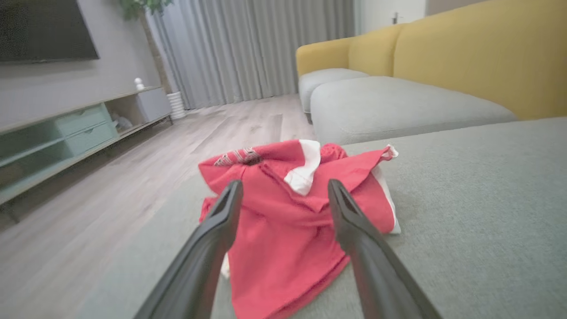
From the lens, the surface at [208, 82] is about 3.46 m away.
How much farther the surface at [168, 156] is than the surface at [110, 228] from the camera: 0.76 m.
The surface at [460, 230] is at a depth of 0.22 m.
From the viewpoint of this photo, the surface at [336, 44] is 2.49 m away.
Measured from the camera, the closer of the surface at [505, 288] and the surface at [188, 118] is the surface at [505, 288].
